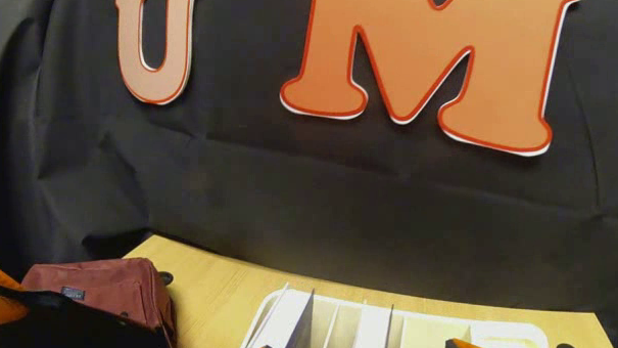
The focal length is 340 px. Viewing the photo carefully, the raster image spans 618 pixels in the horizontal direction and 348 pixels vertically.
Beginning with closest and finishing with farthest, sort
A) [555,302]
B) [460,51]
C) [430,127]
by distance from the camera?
[460,51] → [430,127] → [555,302]

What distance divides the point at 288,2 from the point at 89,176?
25.96 inches

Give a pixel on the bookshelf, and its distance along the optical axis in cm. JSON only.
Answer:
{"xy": [510, 341], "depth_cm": 27.1}

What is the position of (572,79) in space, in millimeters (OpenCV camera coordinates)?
(310, -143, 288)

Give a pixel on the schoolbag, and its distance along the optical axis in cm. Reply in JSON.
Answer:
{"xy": [110, 296], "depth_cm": 41.4}

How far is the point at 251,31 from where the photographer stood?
42.8 cm

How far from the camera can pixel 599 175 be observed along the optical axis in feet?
1.05

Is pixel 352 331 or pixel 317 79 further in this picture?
pixel 317 79

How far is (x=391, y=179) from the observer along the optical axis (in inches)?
17.76

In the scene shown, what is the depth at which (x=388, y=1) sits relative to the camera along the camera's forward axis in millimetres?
342

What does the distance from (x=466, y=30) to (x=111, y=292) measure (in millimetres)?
643

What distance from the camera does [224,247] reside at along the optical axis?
68.3 cm

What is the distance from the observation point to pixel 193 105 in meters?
0.52

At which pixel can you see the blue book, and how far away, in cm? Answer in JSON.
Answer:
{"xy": [295, 341], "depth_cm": 24.3}

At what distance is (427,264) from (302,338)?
0.33m

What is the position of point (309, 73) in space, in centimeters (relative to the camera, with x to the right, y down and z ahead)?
(-0.3, -15.3, 42.2)

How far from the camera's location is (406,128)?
15.96 inches

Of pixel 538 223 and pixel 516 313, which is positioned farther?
pixel 516 313

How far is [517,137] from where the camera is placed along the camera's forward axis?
0.35m

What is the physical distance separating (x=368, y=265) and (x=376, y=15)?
46.5cm
